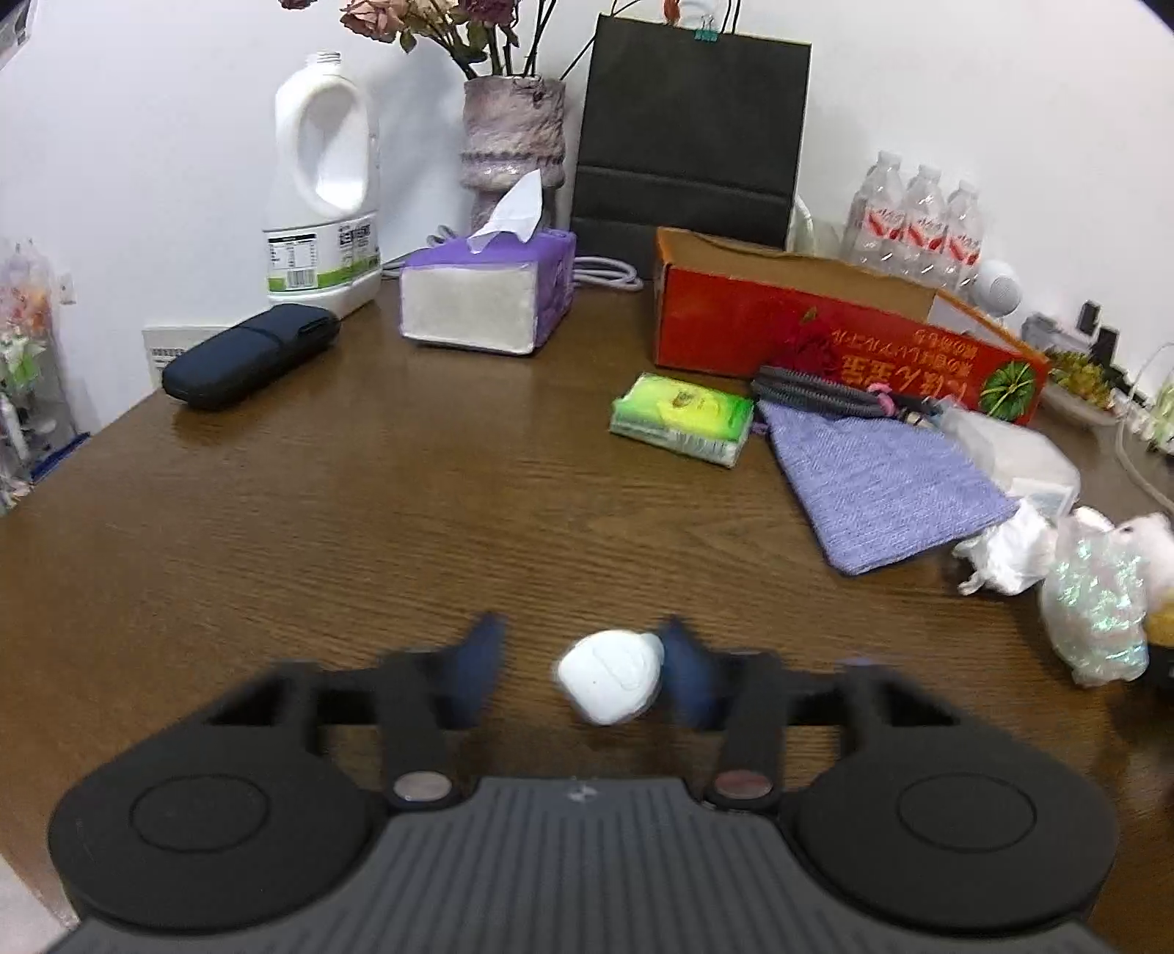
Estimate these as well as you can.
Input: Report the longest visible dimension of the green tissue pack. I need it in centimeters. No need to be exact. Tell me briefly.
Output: It's 7 cm long.
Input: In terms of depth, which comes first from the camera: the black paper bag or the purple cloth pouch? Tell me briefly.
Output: The purple cloth pouch is the nearer one.
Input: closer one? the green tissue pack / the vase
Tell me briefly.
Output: The nearer one is the green tissue pack.
